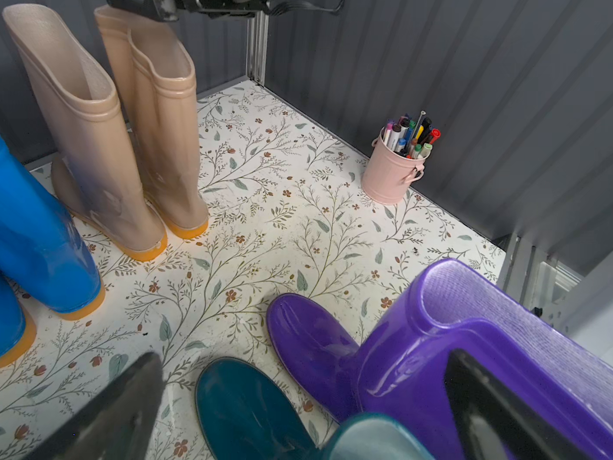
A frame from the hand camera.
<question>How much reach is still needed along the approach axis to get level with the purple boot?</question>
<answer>7.6 centimetres</answer>
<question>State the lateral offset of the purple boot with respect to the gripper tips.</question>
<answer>6.2 centimetres right</answer>
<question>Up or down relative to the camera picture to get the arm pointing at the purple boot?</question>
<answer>down</answer>
